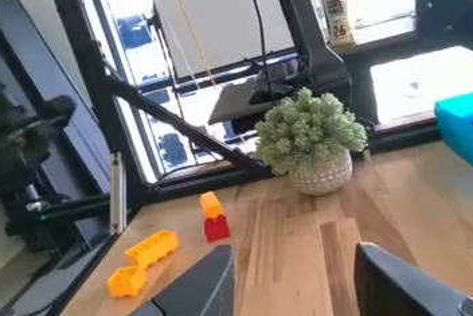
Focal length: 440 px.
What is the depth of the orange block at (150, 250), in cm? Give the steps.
Real size: about 7.0 cm
Edges: (130, 263), (176, 234)
Size in pixels = sqrt((176 - 130)^2 + (263 - 234)^2) = 54 px
Distance from the camera = focal length * real size / size in pixels = 440 * 7.0 / 54 = 57.0 cm
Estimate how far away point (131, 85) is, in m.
0.725
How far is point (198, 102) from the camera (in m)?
3.323
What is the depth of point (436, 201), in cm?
53.1
